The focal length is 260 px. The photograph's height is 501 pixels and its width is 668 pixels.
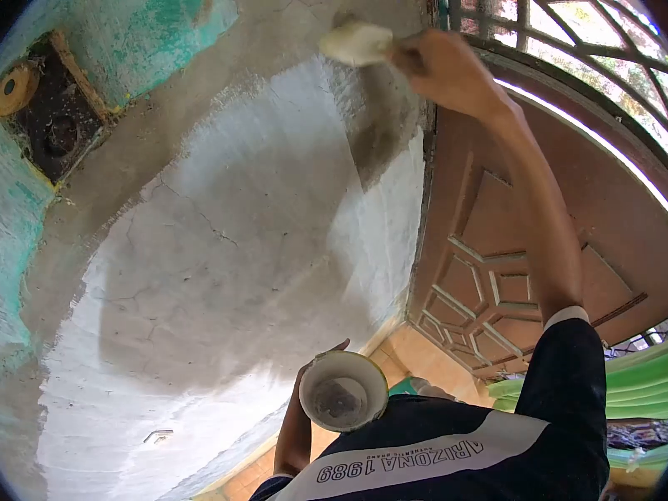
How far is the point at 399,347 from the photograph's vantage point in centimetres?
189.7

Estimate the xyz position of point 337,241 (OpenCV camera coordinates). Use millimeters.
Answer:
(7, -19, 571)

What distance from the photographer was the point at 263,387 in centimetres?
73.5

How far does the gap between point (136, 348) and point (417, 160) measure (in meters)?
0.739

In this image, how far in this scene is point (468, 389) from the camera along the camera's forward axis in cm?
161.7

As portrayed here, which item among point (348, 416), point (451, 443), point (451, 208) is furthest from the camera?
point (451, 208)

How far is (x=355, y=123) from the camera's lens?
39.7 cm

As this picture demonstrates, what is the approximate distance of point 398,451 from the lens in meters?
0.233

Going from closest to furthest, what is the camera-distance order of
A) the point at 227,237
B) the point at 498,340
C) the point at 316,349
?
1. the point at 227,237
2. the point at 316,349
3. the point at 498,340

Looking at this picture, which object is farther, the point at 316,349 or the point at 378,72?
the point at 316,349

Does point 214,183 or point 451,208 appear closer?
point 214,183

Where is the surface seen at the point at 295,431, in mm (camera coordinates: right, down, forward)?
(-78, 369, 426)

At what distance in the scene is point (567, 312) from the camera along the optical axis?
198mm

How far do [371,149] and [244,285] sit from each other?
347 millimetres

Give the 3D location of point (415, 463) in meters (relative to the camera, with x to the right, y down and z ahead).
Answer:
(0.088, 0.225, 0.192)

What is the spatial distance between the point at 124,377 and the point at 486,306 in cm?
118.7

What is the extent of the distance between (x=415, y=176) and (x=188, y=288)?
620 millimetres

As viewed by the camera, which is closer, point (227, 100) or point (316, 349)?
point (227, 100)

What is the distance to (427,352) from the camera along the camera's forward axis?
1857mm

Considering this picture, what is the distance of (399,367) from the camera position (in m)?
1.765

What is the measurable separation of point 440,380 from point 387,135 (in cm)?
191.1

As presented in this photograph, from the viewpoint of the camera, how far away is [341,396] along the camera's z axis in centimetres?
56.9

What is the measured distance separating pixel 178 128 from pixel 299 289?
43.2 cm
